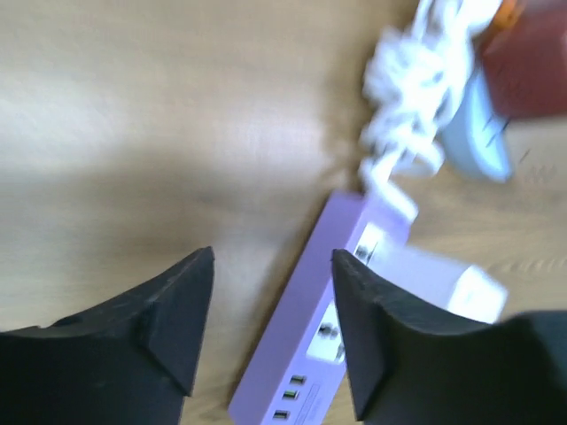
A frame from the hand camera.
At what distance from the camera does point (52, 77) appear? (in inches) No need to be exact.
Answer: 6 in.
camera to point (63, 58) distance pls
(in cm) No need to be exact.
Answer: 16 cm.
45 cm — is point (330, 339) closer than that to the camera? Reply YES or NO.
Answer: YES.
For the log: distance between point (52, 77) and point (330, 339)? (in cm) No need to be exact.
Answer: 20 cm.
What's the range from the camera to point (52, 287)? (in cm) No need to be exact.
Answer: 17 cm.
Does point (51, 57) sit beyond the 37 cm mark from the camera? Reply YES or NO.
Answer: NO.
